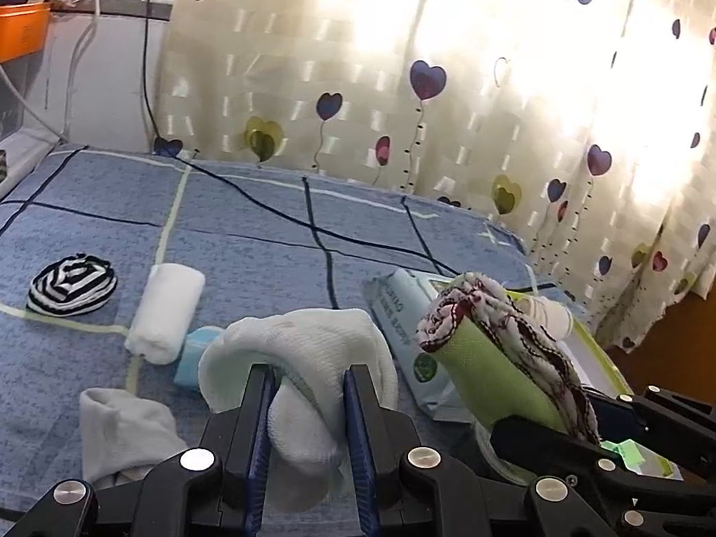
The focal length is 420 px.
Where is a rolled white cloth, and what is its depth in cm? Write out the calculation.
Position in the image: (167, 312)
Endpoints: (139, 303), (191, 323)
Size in the image = sqrt((191 - 139)^2 + (323 - 303)^2) = 56 px
Actual size: about 4.2 cm
Distance from the camera = focal length * actual size / size in the image = 420 * 4.2 / 56 = 31.5 cm
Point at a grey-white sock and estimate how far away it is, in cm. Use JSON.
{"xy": [123, 428], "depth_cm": 18.7}
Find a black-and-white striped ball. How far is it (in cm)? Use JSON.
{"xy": [73, 284], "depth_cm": 28.9}
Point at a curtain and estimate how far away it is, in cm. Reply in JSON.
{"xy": [514, 50], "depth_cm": 55.5}
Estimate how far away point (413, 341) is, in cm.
33.7
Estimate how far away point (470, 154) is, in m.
0.655
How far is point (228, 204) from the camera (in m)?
0.507
